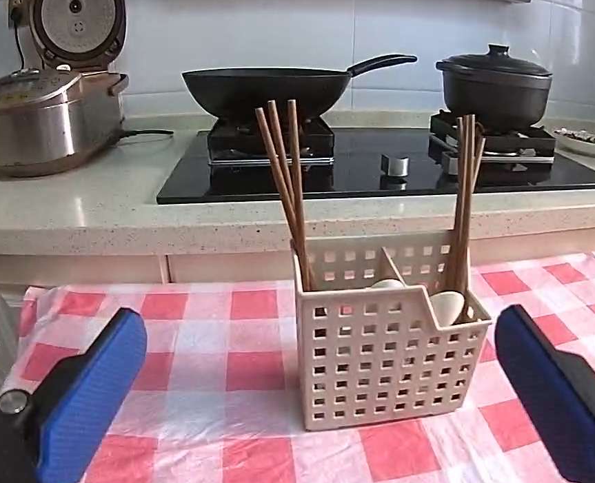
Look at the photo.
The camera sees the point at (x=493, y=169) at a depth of 69.9 centimetres.
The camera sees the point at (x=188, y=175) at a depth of 65.3 centimetres.
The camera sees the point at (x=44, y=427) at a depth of 7.0 centimetres.
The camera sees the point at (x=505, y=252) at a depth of 57.5 centimetres.
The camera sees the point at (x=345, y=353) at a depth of 29.9 centimetres.
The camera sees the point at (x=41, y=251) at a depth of 49.4 centimetres.
